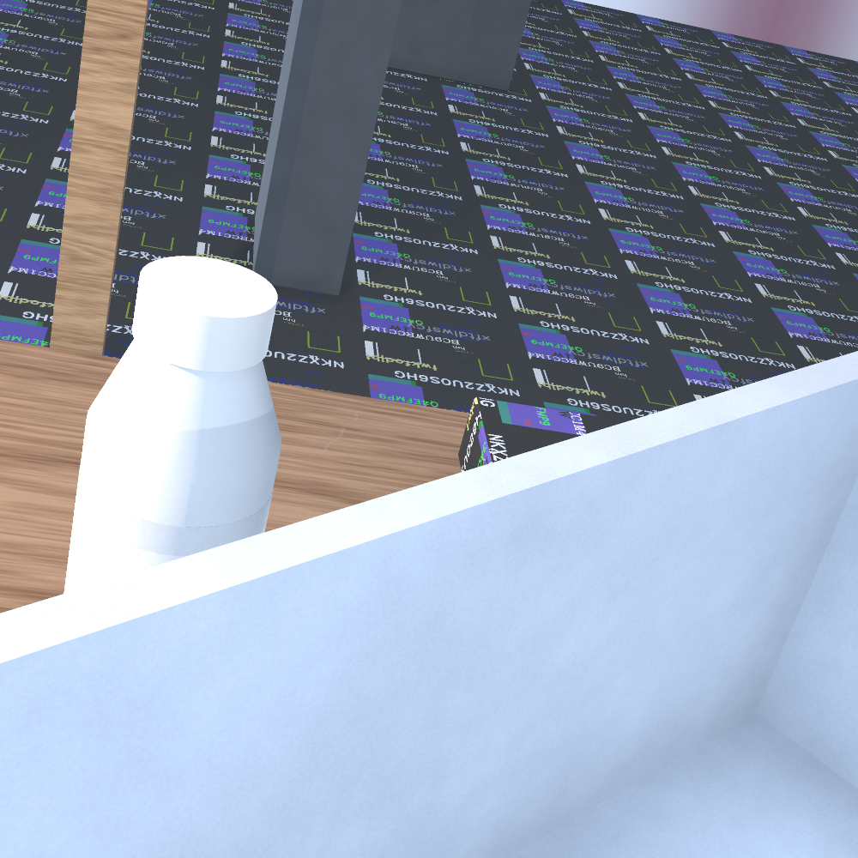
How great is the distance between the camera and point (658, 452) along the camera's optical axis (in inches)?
11.58

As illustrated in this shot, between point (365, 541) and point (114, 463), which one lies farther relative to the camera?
point (114, 463)

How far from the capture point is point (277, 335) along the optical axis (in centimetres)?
206.4

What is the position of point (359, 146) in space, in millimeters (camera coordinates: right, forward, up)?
(-103, 2104, 415)

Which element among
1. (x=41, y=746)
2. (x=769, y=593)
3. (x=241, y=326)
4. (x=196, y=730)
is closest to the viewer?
(x=41, y=746)

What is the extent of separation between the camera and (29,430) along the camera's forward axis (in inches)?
18.52

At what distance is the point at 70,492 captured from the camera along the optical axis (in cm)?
44.5

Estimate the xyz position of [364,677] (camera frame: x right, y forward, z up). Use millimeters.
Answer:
(-12, 259, -45)

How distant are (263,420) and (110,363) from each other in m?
0.217

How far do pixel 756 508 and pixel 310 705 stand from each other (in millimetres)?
139

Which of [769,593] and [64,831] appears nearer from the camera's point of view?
[64,831]

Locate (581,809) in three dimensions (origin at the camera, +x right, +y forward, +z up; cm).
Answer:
(3.9, 36.3, -9.6)

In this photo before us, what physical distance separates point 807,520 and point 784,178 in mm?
3156

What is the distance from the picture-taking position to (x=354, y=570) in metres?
0.240

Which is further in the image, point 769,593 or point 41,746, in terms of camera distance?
point 769,593

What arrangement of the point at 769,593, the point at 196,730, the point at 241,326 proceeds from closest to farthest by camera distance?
the point at 196,730 < the point at 241,326 < the point at 769,593

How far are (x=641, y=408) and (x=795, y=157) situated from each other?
1682mm

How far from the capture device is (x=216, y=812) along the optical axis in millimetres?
248

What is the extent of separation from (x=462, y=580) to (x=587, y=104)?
341.2 cm

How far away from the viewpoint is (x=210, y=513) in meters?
0.316

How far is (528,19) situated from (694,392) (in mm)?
2325

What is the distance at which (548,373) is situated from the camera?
2.158 meters

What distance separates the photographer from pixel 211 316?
0.299 m
